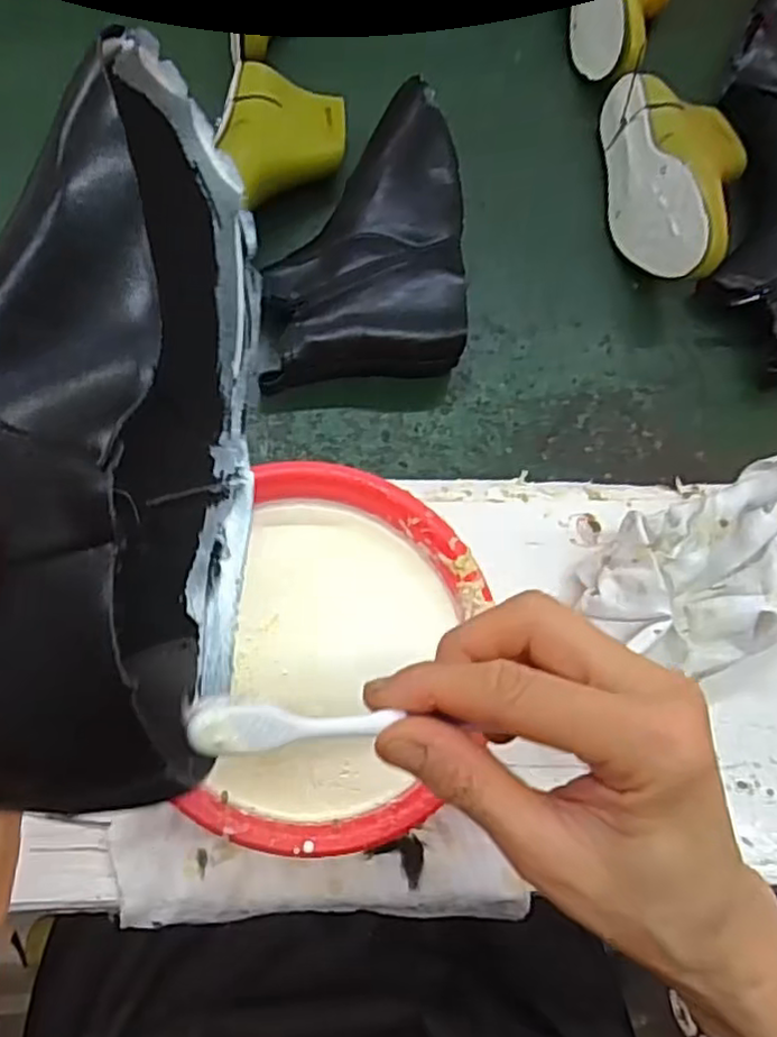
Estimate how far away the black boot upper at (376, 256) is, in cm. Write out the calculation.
Edges: (412, 76), (410, 378)
True size ≈ 23.3 cm
Size in pixels = √((412 - 410)² + (378 - 76)²) = 302 px
Focal length ≈ 740 px
Depth = focal length × true size / size in pixels = 740 × 23.3 / 302 = 57.1 cm
